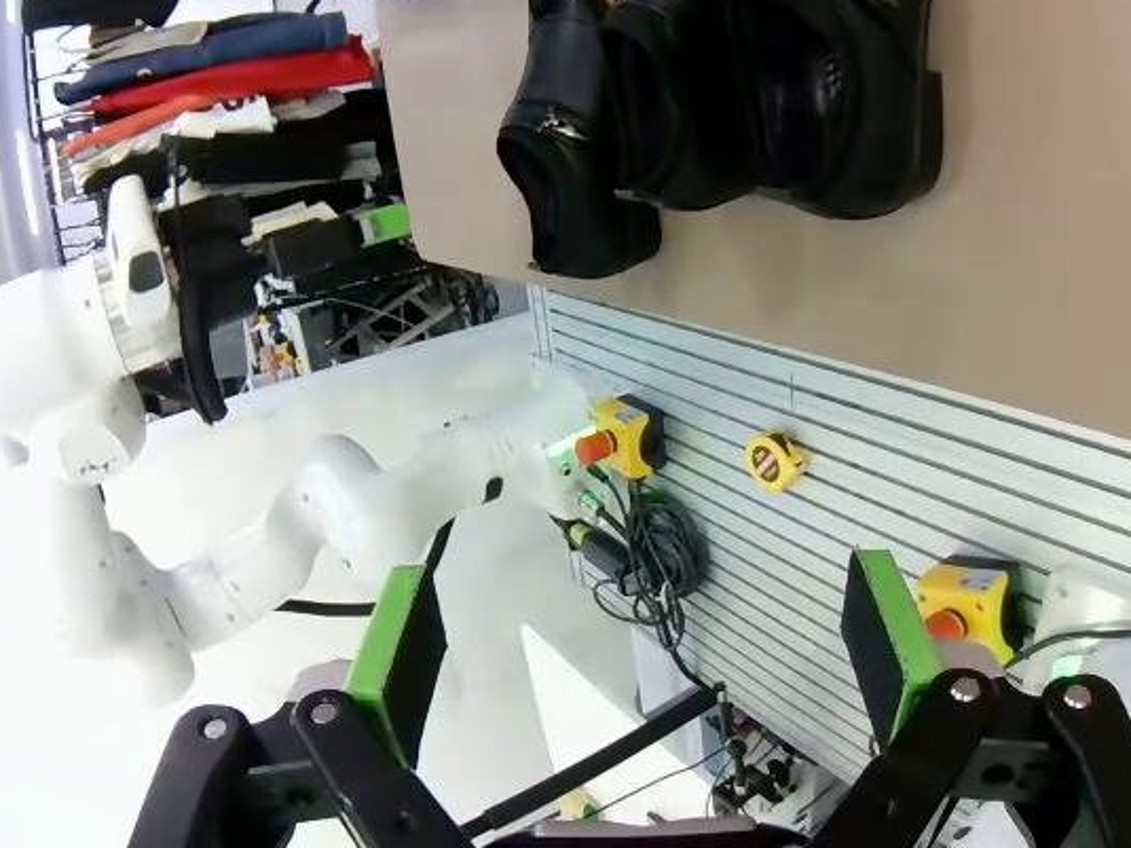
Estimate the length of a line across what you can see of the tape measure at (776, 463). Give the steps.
Physical size ≈ 6.2 cm
Edges: (752, 439), (794, 481)
Size in pixels = sqrt((794 - 752)^2 + (481 - 439)^2) = 59 px
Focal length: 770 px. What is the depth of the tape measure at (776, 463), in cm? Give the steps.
Distance from the camera = focal length * physical size / size in pixels = 770 * 6.2 / 59 = 80.9 cm
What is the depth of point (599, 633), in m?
2.324
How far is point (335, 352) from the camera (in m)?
3.285
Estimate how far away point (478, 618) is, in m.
2.075
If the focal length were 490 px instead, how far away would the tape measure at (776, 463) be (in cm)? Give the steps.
Distance from the camera = focal length * physical size / size in pixels = 490 * 6.2 / 59 = 51.5 cm
